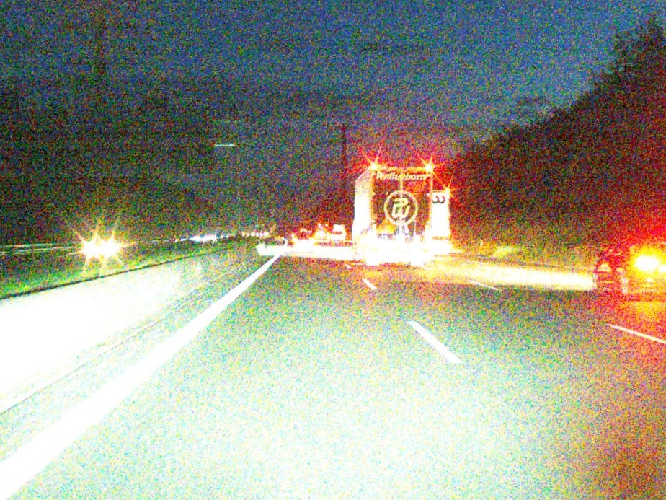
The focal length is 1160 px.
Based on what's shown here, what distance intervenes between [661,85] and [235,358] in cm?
6750

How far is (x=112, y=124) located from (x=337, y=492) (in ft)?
241

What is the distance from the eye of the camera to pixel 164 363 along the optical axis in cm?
1385

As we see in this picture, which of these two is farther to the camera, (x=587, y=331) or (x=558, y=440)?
(x=587, y=331)

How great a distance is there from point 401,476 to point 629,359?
7.99 metres

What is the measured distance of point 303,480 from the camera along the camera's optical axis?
7335 mm

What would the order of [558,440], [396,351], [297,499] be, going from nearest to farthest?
1. [297,499]
2. [558,440]
3. [396,351]

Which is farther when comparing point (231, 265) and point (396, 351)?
point (231, 265)

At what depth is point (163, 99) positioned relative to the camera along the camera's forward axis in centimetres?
7862

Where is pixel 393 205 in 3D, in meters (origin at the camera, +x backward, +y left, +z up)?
(-45.91, -2.40, 1.69)

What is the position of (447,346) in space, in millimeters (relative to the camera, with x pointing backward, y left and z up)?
(-16235, -1585, -1281)

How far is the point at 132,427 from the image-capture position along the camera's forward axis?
934cm

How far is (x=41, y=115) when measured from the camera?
7818 cm

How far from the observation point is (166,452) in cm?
831

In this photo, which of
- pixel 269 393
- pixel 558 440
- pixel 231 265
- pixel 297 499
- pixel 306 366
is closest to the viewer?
pixel 297 499

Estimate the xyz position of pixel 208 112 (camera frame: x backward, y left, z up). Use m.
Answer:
(-78.69, 8.42, 8.87)

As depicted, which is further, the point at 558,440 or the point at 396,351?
the point at 396,351

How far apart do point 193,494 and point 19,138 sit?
243 ft

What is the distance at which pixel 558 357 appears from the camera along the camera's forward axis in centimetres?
1501

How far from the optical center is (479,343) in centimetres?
1702

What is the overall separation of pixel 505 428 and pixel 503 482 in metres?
1.98

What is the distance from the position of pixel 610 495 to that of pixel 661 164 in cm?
6672

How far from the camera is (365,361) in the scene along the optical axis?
1434 cm
